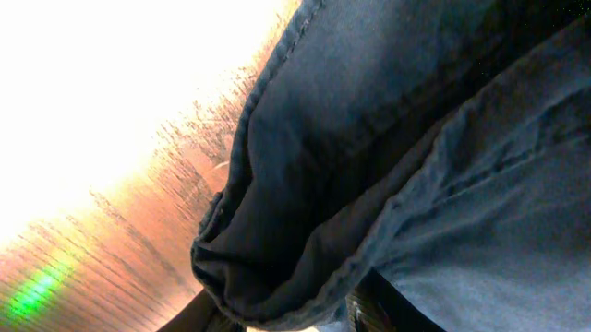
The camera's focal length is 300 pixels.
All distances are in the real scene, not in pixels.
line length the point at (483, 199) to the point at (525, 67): 1.4 inches.
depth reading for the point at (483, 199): 3.1 inches.
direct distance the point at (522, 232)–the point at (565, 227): 0.4 inches.
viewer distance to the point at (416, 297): 4.1 inches.
